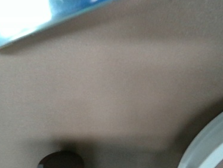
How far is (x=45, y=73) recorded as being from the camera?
0.455ft

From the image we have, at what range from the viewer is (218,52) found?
12.5 centimetres

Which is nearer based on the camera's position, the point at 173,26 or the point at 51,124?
the point at 173,26

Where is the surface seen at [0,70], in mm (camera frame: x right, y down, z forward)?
(-67, -8, 141)

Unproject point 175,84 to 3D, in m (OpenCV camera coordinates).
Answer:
(0.037, 0.001, 0.133)

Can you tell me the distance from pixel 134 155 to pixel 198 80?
0.209 ft

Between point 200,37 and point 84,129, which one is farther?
point 84,129

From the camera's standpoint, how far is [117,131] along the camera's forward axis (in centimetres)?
14.7

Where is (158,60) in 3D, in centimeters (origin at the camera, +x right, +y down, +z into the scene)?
(2.6, -1.3, 12.9)

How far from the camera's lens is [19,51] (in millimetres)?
136

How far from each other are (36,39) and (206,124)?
0.368 feet

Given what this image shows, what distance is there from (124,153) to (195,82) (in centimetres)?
6.5

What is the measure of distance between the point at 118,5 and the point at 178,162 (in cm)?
10.5

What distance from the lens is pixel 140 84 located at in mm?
135

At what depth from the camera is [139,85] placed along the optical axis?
13.5cm

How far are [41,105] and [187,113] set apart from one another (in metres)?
0.091

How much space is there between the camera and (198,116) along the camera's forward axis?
0.138m

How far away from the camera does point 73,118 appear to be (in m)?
0.147

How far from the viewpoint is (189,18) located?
0.121 meters

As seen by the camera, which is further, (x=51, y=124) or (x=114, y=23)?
(x=51, y=124)

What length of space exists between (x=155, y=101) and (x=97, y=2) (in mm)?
72
